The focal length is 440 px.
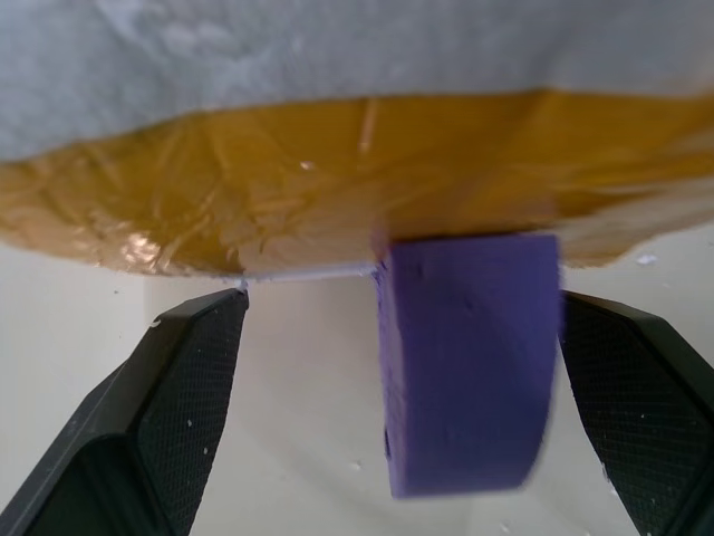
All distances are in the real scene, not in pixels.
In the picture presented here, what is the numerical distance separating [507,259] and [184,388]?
5.4cm

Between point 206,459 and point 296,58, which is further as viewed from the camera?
point 206,459

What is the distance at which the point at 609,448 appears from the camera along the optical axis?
0.259 feet

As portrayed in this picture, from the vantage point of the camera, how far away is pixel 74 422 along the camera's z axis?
2.37 inches

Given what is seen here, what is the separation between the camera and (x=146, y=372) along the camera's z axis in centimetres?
6.6

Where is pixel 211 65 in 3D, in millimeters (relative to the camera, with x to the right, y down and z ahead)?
(-20, -28, 60)

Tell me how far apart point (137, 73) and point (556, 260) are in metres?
0.069

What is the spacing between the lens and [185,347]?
0.071m

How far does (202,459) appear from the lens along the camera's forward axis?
0.247 ft

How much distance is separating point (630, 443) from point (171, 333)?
79mm

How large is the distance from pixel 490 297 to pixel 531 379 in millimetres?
14

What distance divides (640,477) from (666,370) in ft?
0.062

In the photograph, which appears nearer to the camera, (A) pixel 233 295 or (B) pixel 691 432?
(B) pixel 691 432

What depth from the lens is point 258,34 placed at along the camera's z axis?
5.4 centimetres

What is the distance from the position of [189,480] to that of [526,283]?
0.061 m

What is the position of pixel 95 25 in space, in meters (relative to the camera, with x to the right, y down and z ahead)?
(-0.037, -0.035, 0.063)

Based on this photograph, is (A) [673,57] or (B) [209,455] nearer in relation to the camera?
(A) [673,57]

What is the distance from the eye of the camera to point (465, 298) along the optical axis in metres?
0.066

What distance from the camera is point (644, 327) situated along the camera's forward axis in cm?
7.5

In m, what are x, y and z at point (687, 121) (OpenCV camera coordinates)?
(0.033, -0.015, 0.043)

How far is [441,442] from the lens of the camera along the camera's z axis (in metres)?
0.068
